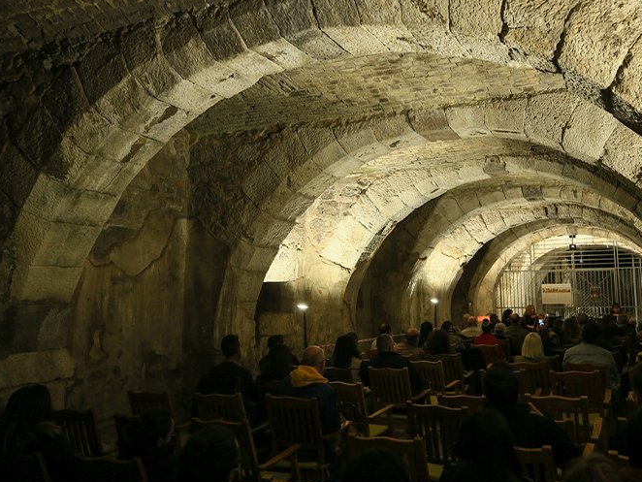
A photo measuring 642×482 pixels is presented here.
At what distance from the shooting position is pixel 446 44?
312 centimetres

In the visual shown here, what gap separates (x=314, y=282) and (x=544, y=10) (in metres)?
5.56

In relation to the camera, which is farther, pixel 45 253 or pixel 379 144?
pixel 379 144

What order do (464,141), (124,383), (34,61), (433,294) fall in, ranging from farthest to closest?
(433,294)
(464,141)
(124,383)
(34,61)

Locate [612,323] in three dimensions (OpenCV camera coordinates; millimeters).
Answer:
(3786, 1071, 7877)

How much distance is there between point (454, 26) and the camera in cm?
285

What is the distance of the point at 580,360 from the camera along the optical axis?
14.8ft

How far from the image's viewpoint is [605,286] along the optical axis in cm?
2022

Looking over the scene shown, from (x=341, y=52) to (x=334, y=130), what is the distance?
208 centimetres

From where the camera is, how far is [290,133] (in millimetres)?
5669

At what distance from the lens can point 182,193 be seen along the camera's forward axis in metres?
5.92

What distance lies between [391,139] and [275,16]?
2.44 m

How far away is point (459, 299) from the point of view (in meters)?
14.6

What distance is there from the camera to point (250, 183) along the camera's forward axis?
5.78 m

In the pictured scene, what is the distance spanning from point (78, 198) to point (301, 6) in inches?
79.5

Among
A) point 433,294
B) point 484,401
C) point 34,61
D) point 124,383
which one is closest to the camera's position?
point 484,401

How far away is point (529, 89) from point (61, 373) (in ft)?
13.5

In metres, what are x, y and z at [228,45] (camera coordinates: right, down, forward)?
(-0.50, -1.07, 3.34)

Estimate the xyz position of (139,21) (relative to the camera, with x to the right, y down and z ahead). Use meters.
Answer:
(-1.04, -1.26, 3.53)

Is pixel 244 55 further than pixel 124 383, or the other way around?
pixel 124 383

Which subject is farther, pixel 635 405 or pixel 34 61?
pixel 34 61

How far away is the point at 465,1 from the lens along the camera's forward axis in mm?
2732

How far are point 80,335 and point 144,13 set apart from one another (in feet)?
8.73
